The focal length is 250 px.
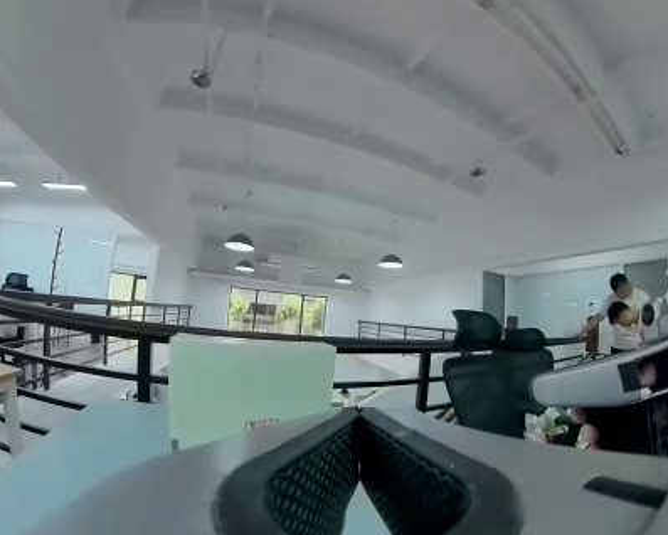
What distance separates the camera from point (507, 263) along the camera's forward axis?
425.2cm

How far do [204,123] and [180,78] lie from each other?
868 mm

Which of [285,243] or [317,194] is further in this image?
[285,243]

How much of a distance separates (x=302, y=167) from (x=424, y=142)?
7.282ft

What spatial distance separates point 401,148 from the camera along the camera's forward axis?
150.08 inches

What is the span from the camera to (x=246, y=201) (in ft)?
18.734

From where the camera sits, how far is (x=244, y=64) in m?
2.499

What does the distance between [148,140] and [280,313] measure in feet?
15.896

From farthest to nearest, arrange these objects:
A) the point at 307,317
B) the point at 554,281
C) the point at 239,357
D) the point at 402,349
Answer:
the point at 307,317 > the point at 554,281 > the point at 402,349 > the point at 239,357

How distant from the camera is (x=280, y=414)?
352mm

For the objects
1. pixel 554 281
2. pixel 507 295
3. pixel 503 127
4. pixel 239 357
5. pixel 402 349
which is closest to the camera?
pixel 239 357

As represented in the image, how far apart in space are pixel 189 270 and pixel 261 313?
2404 mm

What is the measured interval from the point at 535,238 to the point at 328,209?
4.337m

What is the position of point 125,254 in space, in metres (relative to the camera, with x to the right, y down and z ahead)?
(-4.465, -0.337, 4.728)

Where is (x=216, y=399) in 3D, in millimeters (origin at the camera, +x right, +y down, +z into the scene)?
(-174, 187, 326)

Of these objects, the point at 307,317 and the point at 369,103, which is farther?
the point at 307,317

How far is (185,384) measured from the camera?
1.042 feet

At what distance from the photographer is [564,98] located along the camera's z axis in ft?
6.439

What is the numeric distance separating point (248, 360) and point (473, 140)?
411.7cm

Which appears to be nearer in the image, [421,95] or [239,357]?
[239,357]

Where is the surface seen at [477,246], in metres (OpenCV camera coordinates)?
(3.074, -0.497, 4.987)

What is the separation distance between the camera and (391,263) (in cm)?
536.9

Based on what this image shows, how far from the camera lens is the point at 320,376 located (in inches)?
15.05
